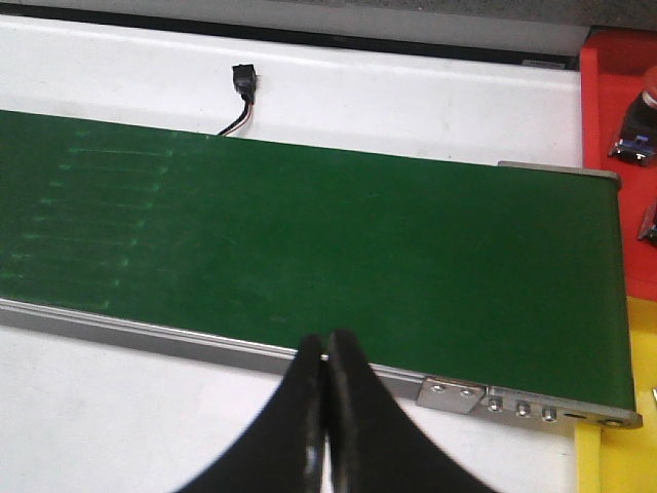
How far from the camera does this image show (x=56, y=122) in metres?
0.392

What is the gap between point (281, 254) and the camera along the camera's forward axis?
0.324 m

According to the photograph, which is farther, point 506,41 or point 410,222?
point 506,41

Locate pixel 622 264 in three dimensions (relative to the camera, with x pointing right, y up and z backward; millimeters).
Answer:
(179, -18, -306)

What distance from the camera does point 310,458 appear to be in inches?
2.69

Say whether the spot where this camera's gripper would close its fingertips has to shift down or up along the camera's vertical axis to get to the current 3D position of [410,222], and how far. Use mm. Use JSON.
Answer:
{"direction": "up", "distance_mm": 40}

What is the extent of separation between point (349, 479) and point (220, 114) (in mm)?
450

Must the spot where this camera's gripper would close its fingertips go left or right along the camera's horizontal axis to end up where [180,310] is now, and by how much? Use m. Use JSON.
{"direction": "left", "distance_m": 0.092}

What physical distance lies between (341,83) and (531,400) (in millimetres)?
330

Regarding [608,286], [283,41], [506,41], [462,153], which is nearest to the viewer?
[608,286]

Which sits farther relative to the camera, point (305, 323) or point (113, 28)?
point (113, 28)

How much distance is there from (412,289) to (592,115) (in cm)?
23.1

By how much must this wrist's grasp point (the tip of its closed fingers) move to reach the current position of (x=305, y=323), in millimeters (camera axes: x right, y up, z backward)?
(-15, -21, -185)

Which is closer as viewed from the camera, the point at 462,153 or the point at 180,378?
the point at 180,378

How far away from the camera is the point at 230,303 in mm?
310

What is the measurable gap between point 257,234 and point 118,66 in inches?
11.96

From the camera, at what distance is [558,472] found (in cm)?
31.6

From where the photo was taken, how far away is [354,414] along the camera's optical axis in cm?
7.9

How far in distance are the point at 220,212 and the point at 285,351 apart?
10.8cm

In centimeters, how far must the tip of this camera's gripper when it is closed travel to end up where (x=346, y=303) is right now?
18.9

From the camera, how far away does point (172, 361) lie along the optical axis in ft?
1.208

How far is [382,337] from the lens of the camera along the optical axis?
0.294 meters

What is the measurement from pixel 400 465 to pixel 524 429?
0.304 meters

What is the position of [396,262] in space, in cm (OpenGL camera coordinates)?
(4.5, -1.7, -31.6)

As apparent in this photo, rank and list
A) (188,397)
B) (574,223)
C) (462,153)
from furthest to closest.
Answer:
(462,153) → (188,397) → (574,223)

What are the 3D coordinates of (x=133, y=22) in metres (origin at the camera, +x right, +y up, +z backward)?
(-0.206, 0.228, -0.548)

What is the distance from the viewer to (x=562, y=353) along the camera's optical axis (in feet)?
0.925
